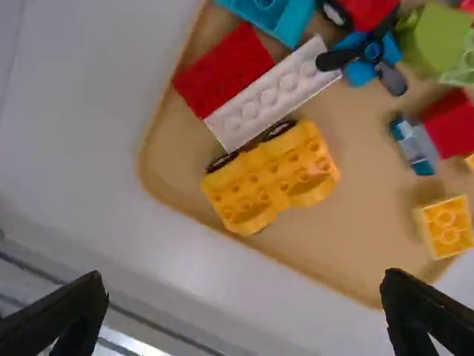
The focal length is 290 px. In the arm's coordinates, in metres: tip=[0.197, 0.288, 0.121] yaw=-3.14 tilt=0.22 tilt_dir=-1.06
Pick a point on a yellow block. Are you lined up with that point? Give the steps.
Yellow block: pixel (445, 225)
Where the gripper would land: (262, 181)
Offset right in the picture ~ 0.142 m
Offset up in the picture ~ -0.034 m
Picture right, in the arm's axes = (cos(yaw), sin(yaw)) = (cos(-3.14), sin(-3.14)) = (-1.000, -0.002)
Picture up, in the arm's axes = (-sin(yaw), cos(yaw)) = (0.002, -1.000)
Move = offset right * picture right + offset up * picture up = 0.142 * (-1.000, -0.002) + (-0.034) * (0.002, -1.000) = (-0.142, 0.034) m
Goal = tip + move = (0.197, 0.288) + (-0.142, 0.034) = (0.055, 0.322) m
Length of the move = sqrt((-0.142)**2 + 0.034**2) = 0.146 m
Lined up (within 0.02 m)? 0.146 >= 0.02, so no
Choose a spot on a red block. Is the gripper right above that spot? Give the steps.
Red block: pixel (239, 59)
Where the gripper would land: (262, 181)
Offset right in the picture ~ -0.017 m
Offset up in the picture ~ 0.087 m
Picture right, in the arm's axes = (cos(yaw), sin(yaw)) = (cos(-3.14), sin(-3.14)) = (-1.000, -0.002)
Picture up, in the arm's axes = (-sin(yaw), cos(yaw)) = (0.002, -1.000)
Move = offset right * picture right + offset up * picture up = -0.017 * (-1.000, -0.002) + 0.087 * (0.002, -1.000) = (0.017, -0.087) m
Goal = tip + move = (0.197, 0.288) + (0.017, -0.087) = (0.214, 0.201) m
Length of the move = sqrt(0.017**2 + (-0.087)**2) = 0.089 m
Lined up (within 0.02 m)? 0.089 >= 0.02, so no
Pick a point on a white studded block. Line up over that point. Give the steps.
White studded block: pixel (293, 81)
Where the gripper would land: (262, 181)
Offset right in the picture ~ 0.020 m
Offset up in the picture ~ 0.072 m
Picture right, in the arm's axes = (cos(yaw), sin(yaw)) = (cos(-3.14), sin(-3.14)) = (-1.000, -0.002)
Picture up, in the arm's axes = (-sin(yaw), cos(yaw)) = (0.002, -1.000)
Move = offset right * picture right + offset up * picture up = 0.020 * (-1.000, -0.002) + 0.072 * (0.002, -1.000) = (-0.020, -0.072) m
Goal = tip + move = (0.197, 0.288) + (-0.020, -0.072) = (0.177, 0.216) m
Length of the move = sqrt((-0.020)**2 + (-0.072)**2) = 0.075 m
Lined up before the move (within 0.02 m)? 0.075 >= 0.02, so no
